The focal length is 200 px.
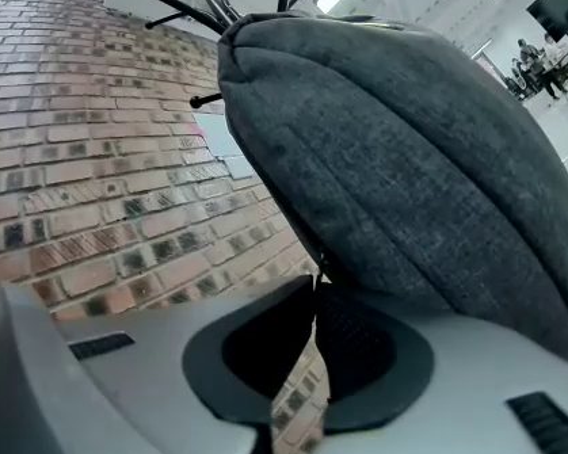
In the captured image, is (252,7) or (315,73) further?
(252,7)

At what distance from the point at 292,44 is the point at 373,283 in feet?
0.469

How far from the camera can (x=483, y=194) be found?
59 mm

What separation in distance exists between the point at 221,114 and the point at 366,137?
86.7 centimetres

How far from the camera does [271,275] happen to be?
0.611 metres

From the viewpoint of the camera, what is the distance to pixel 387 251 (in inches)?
3.12

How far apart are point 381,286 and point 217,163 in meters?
0.671

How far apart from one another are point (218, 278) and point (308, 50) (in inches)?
20.33

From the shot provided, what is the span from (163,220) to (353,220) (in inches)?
20.46

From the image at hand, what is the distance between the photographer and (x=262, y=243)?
2.103 feet

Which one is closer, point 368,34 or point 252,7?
point 368,34

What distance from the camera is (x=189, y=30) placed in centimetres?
87.8

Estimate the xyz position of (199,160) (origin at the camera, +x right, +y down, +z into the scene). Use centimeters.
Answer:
(-27.4, -20.1, 62.1)

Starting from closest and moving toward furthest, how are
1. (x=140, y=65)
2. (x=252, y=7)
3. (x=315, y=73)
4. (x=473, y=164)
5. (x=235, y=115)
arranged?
(x=473, y=164) < (x=315, y=73) < (x=235, y=115) < (x=140, y=65) < (x=252, y=7)

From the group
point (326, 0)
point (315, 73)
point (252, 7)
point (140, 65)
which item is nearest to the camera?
point (315, 73)

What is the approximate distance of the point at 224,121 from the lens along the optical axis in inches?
29.99

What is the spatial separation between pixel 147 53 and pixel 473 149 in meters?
1.128

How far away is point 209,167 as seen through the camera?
2.081ft

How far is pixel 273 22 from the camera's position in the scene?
9.6 centimetres

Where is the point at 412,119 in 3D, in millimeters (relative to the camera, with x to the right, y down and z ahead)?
(55, -44, 69)

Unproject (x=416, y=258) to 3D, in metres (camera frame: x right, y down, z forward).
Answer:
(0.052, 0.015, 0.073)

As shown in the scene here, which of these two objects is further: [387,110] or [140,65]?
[140,65]

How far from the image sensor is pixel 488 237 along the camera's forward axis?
59 millimetres
